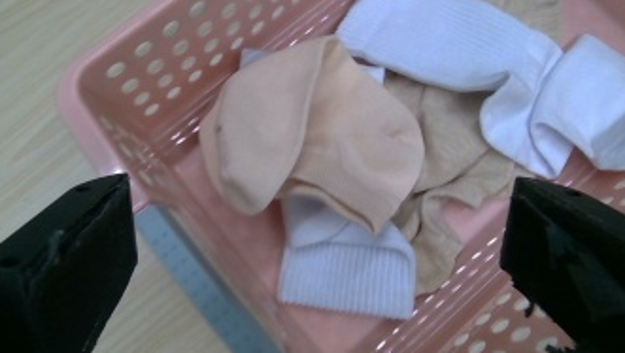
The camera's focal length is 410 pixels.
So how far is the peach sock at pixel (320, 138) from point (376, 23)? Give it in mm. I'd say 89 millimeters.
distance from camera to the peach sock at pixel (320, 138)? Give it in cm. Estimated at 19.8 centimeters.
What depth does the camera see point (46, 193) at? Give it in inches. The depth is 9.0 inches.
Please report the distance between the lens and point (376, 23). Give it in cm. The depth is 24.0 centimeters.
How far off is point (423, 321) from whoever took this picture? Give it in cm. Its depth is about 22.8 centimeters.
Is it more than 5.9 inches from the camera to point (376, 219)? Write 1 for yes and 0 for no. 1
